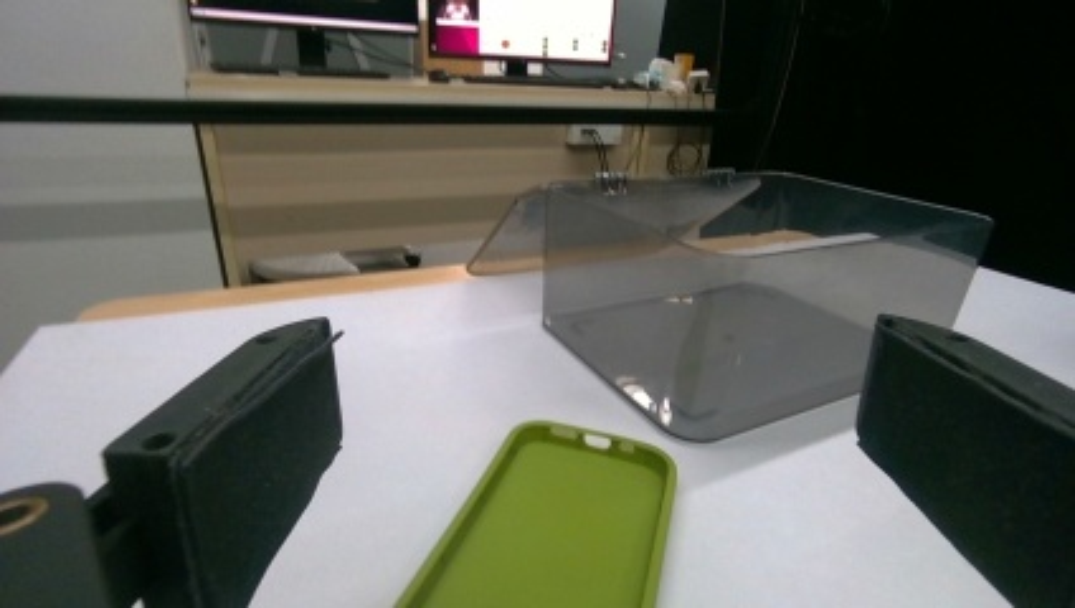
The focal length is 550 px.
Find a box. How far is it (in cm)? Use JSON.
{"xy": [726, 274], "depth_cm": 23.7}
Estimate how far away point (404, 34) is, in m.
1.650
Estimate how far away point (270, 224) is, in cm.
134.4
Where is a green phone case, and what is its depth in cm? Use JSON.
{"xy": [553, 538], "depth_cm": 21.0}
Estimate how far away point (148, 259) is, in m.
1.229
